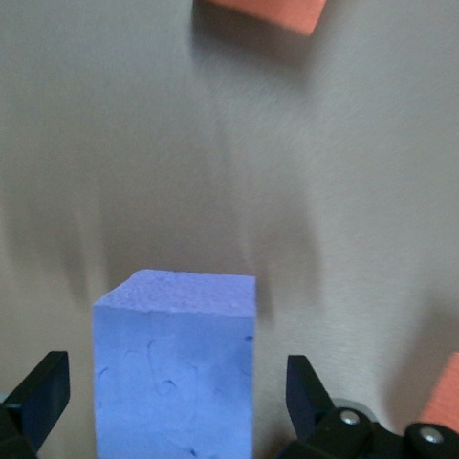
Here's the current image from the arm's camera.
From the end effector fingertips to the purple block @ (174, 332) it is 4.3 cm.
